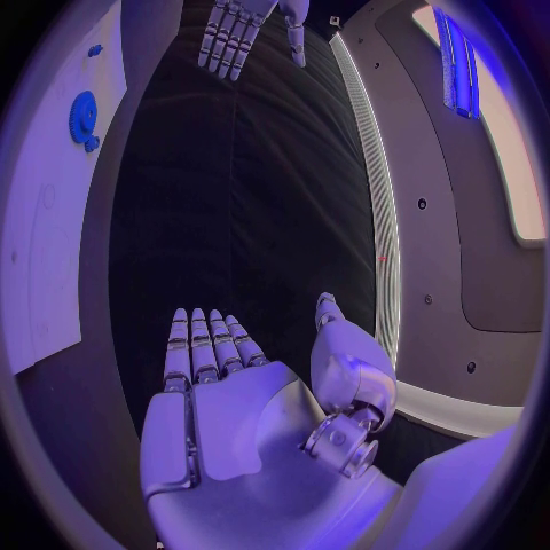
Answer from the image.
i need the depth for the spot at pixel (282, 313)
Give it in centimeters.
Approx. 72 cm

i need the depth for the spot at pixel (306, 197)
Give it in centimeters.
Approx. 85 cm

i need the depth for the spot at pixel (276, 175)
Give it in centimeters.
Approx. 75 cm

